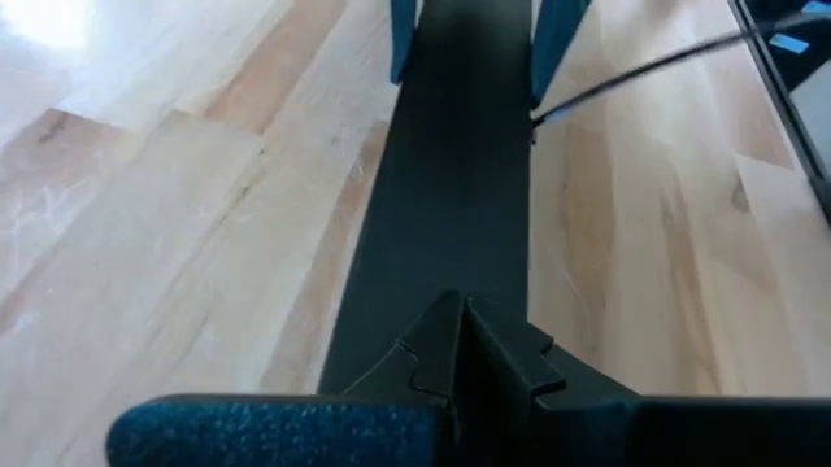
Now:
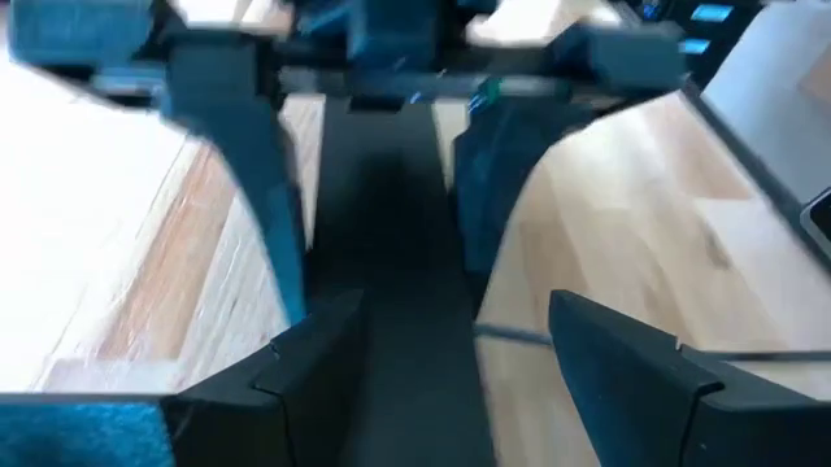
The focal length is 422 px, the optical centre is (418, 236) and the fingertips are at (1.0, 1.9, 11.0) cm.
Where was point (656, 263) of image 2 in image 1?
[680, 192]
